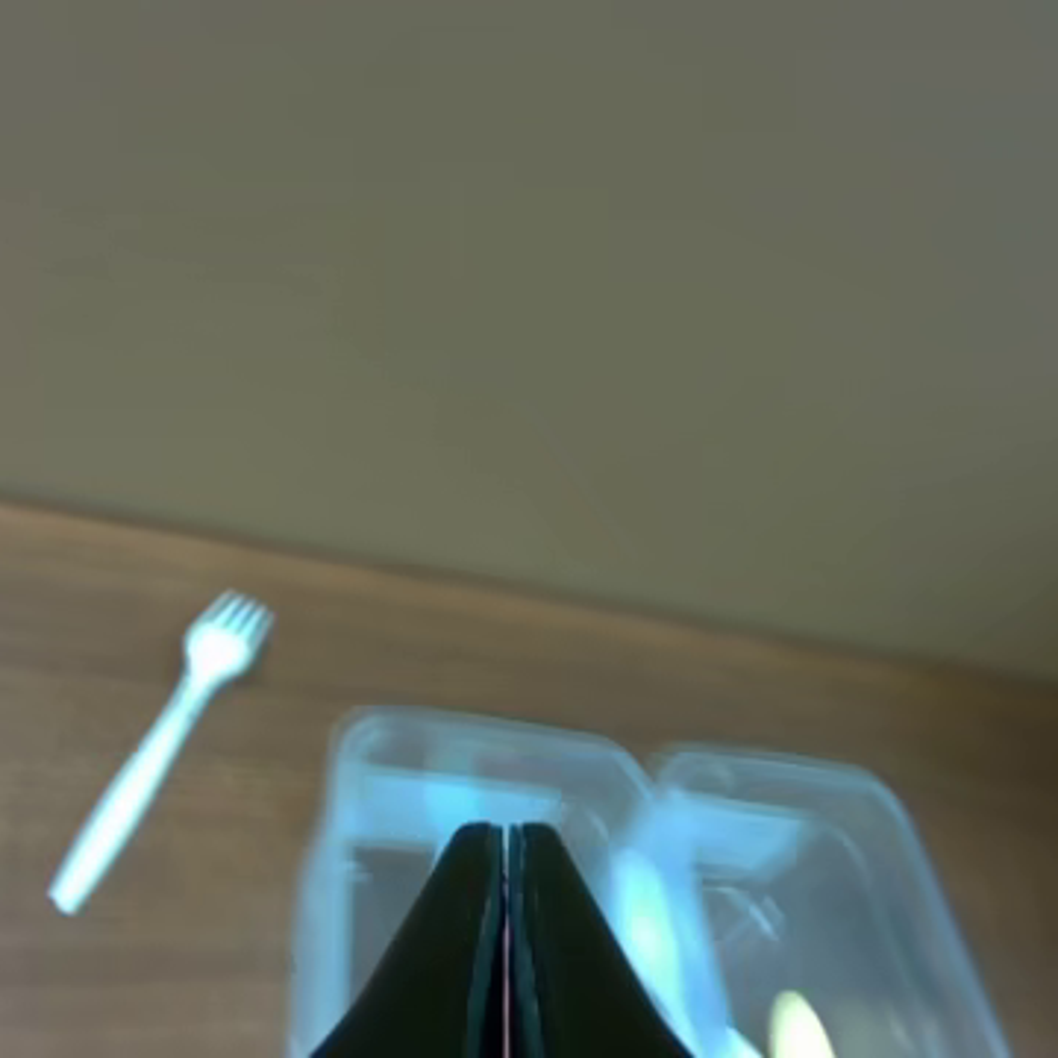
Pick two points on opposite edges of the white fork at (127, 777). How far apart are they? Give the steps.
Real size ≈ 16.8 cm
Endpoints: (50, 889), (251, 599)
Size in the image = √((251 − 50)² + (889 − 599)²) = 353 px
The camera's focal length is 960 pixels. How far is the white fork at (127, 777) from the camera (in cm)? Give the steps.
Depth = focal length × real size ÷ size in the image = 960 × 16.8 ÷ 353 = 45.7 cm
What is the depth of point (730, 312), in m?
0.45
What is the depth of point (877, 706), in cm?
64.0
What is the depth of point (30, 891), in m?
0.37
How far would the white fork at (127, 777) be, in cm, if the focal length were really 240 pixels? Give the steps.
Depth = focal length × real size ÷ size in the image = 240 × 16.8 ÷ 353 = 11.4 cm
